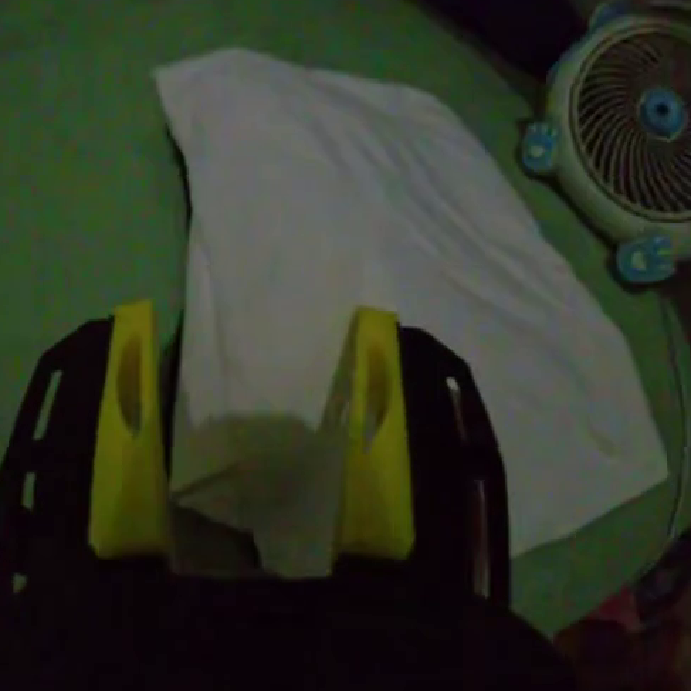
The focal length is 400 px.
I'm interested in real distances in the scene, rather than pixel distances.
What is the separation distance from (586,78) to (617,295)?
27.4 cm

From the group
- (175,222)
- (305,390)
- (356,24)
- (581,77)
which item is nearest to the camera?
(305,390)

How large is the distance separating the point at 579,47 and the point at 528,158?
17.2 cm

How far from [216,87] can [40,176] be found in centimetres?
18.2

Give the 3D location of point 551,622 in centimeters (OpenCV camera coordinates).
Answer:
(18.4, 23.0, 27.4)

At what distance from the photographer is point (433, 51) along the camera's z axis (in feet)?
2.024

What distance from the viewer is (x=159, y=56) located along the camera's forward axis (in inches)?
15.57

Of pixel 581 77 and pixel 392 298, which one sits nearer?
pixel 392 298

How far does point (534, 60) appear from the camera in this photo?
0.703m

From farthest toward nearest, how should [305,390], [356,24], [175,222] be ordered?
[356,24], [175,222], [305,390]

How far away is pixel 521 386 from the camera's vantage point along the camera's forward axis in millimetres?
266

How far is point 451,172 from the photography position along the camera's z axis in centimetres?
33.3

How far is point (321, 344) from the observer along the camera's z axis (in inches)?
8.25

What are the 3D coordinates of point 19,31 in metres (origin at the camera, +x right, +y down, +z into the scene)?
(-0.479, -0.490, 0.354)

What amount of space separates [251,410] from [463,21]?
3.524ft

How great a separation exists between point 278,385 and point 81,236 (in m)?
0.209

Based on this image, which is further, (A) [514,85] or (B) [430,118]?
(A) [514,85]

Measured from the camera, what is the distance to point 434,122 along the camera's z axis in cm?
35.8

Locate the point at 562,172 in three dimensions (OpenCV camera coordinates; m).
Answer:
(0.296, -0.218, 0.466)

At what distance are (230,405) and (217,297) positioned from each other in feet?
0.200

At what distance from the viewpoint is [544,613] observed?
27.8 cm

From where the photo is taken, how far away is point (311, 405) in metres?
0.203

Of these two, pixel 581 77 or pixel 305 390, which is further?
pixel 581 77
